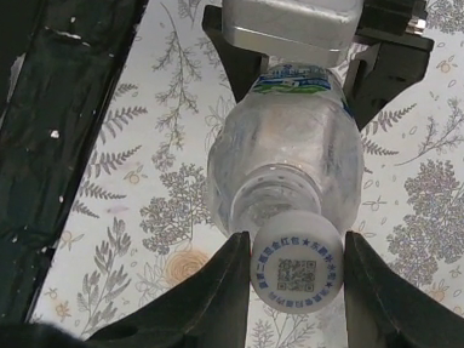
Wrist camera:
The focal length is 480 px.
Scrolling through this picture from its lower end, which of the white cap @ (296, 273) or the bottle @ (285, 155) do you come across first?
the white cap

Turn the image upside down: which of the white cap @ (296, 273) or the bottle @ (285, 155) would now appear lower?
the bottle

